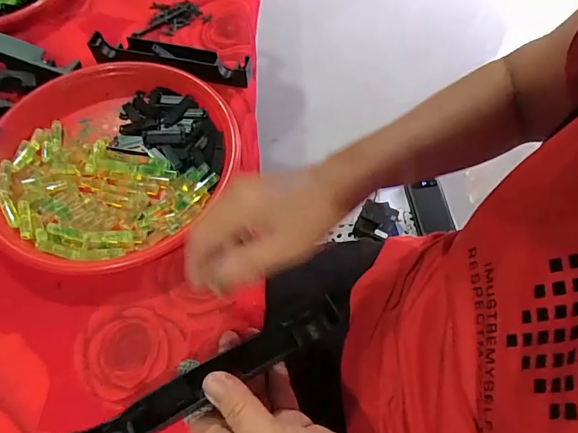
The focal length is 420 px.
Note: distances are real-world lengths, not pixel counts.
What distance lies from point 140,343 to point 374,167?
0.813 feet

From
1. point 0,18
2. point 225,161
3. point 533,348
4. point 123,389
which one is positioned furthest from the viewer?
point 0,18

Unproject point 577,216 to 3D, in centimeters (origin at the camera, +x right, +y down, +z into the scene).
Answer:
(14.7, 0.0, 21.6)

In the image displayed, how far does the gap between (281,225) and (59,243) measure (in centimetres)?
23.6

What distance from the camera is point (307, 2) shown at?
151.7cm

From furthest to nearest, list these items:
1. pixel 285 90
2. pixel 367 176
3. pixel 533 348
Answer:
pixel 285 90, pixel 367 176, pixel 533 348

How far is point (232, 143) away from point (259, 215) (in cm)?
18.2

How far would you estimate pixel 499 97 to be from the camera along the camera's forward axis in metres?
0.37

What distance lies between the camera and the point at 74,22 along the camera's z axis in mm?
556

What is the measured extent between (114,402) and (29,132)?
30.3 cm

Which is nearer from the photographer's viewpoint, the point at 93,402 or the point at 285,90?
the point at 93,402

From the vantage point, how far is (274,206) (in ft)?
0.94

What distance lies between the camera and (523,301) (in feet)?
0.78

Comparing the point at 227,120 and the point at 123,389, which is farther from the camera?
the point at 227,120

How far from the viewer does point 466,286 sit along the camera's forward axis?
11.42 inches

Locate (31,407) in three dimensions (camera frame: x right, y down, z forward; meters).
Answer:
(-0.209, 0.155, 0.344)

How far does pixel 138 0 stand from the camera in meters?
0.58

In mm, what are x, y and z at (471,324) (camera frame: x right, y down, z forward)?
(121, 72, 280)

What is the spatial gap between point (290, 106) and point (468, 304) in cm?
97.9

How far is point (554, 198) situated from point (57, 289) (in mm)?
393

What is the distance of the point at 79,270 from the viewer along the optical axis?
372mm

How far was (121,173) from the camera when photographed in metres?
0.44

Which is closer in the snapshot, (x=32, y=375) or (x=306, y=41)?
(x=32, y=375)
